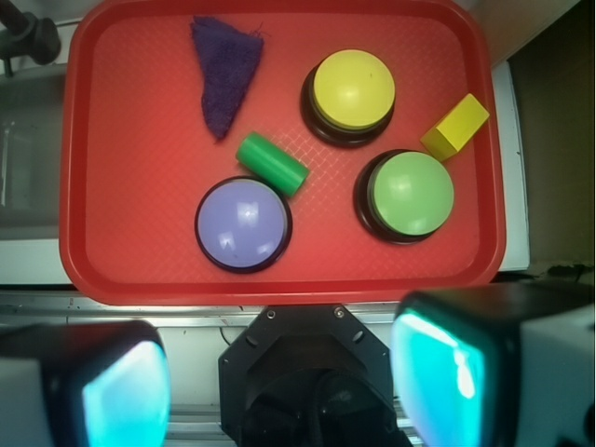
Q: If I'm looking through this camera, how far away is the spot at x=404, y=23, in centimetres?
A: 30.2cm.
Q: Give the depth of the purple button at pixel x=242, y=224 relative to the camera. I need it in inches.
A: 9.7in.
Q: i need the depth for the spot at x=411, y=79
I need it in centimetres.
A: 30.0cm.
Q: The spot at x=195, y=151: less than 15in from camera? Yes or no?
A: Yes.
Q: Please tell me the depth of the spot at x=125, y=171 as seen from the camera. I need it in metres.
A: 0.285m.
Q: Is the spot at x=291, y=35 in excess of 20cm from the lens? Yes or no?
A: Yes.
